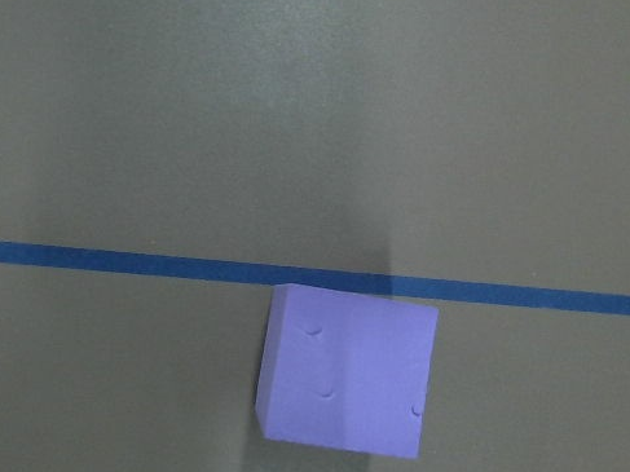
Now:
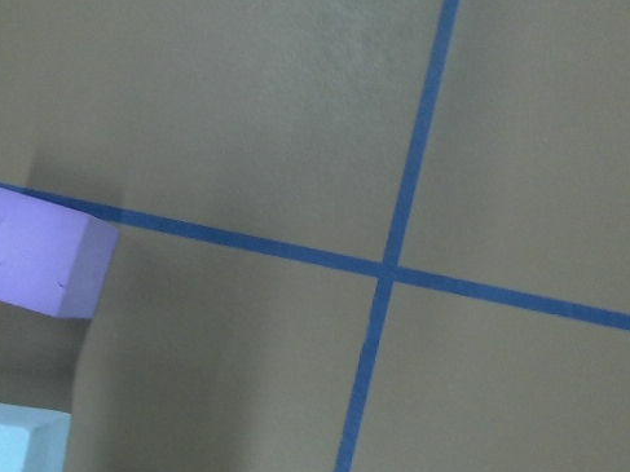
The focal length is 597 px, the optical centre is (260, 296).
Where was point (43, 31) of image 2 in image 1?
[330, 125]
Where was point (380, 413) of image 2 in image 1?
out of view
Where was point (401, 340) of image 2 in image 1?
out of view
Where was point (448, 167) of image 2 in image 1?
out of view
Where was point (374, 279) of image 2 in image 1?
out of view
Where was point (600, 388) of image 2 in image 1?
out of view
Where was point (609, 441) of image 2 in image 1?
out of view
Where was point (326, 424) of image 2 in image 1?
out of view
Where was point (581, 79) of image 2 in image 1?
out of view
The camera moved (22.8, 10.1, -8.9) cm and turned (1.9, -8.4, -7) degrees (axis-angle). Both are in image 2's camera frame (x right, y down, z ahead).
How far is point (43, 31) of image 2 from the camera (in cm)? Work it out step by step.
Same point in image 1: (330, 125)
Lens distortion: small
Corrected for the turn = (330, 125) rotated by (-1.9, 8.4, 7) degrees = (440, 157)
Shift in x = 440 - 43 = 397 px
Pixels from centre = 440 - 260 = 180 px
Depth = (focal length · move right - pixels from centre · move ahead) / shift = (597 · 22.8 - 180 · (-8.9)) / 397 = (13611.6 - (-1602)) / 397 = 15213.6 / 397 = 38.3 cm
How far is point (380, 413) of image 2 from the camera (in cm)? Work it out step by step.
Same point in image 1: out of view, so can't triangulate
Estimated depth ≈ 36.1 cm
